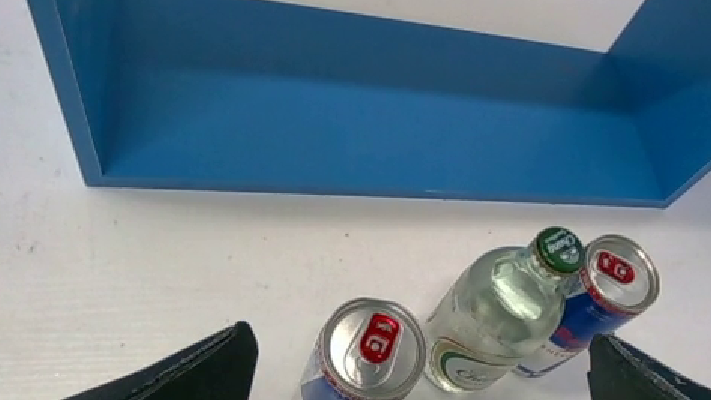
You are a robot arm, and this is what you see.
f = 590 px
* **lateral gap from the fingertips to the green cap at column 557, row 244:** 2.4 inches to the right.
* **the can at column 366, row 360 side relative to gripper (left/right):** Left.
* **the can at column 366, row 360 approach depth from the fingertips:** 2.4 inches.
